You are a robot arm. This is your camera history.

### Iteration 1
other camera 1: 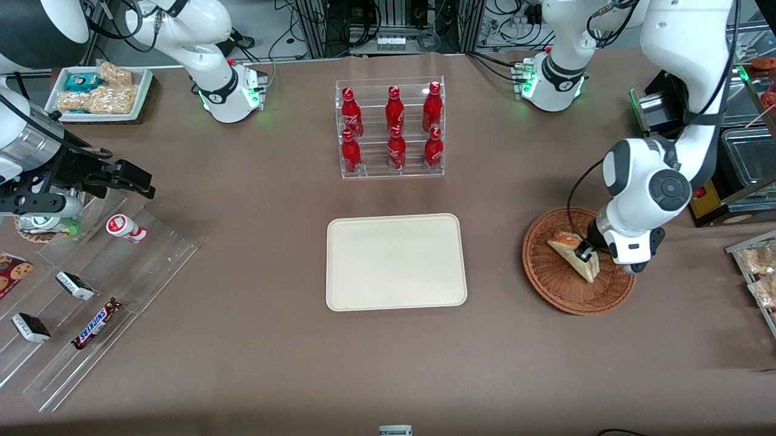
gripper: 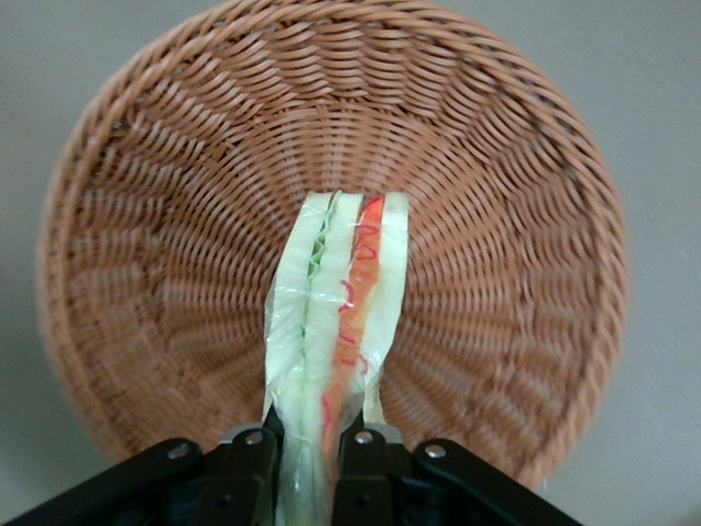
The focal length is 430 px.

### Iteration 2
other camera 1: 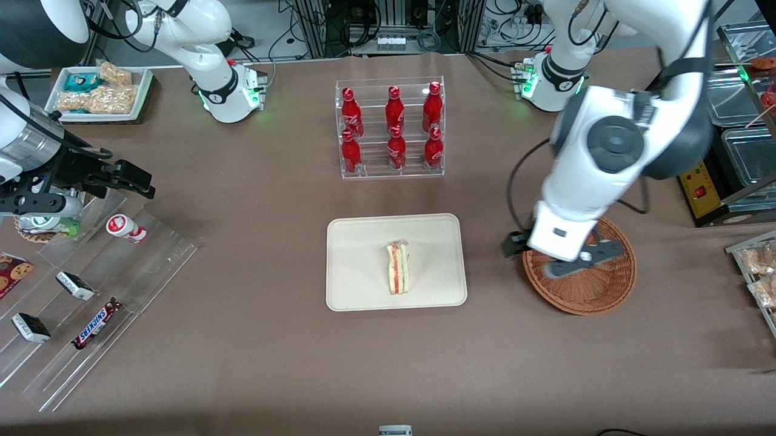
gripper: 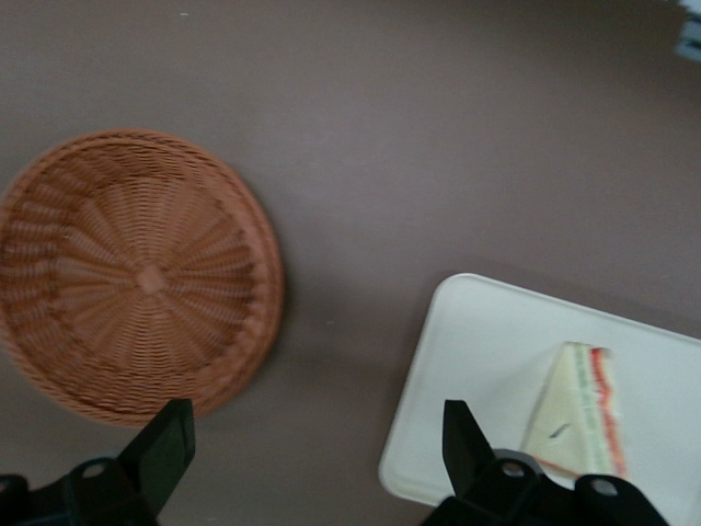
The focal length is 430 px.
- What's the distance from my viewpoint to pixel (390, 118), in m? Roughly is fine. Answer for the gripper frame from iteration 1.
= 0.24
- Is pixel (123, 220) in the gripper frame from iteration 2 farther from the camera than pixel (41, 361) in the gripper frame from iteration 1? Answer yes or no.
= yes
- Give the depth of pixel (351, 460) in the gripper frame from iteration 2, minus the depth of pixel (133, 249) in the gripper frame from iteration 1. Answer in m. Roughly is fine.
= 0.24
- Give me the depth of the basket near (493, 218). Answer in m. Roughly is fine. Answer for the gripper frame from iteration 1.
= 0.24
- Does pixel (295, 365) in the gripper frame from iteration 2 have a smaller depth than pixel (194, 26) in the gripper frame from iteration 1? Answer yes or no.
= no
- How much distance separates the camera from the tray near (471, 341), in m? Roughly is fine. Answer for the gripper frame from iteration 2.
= 0.47
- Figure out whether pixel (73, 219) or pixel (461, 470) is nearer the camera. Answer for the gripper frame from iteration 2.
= pixel (461, 470)
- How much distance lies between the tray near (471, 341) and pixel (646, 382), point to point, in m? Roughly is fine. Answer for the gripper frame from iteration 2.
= 0.20
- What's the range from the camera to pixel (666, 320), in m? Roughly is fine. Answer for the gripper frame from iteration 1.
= 0.26
